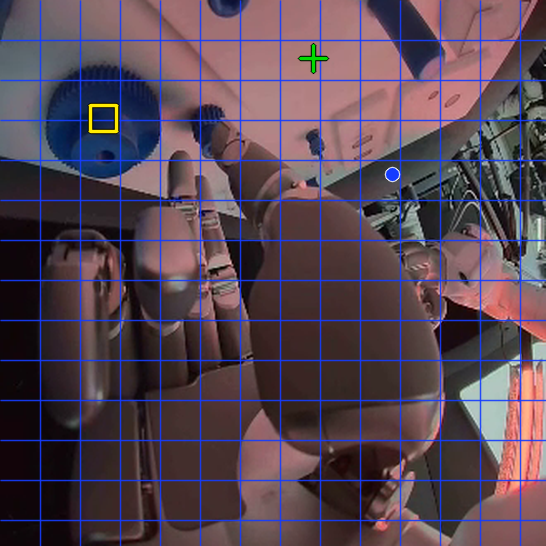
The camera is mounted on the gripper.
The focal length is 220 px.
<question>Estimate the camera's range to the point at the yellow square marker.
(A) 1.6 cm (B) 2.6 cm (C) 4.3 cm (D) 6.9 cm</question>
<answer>(D) 6.9 cm</answer>
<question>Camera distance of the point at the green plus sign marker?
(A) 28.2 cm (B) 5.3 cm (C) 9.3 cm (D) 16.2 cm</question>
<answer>(C) 9.3 cm</answer>
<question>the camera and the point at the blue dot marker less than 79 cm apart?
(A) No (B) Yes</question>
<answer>(B) Yes</answer>
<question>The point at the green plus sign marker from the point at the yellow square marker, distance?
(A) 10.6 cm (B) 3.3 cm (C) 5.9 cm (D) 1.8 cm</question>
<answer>(A) 10.6 cm</answer>
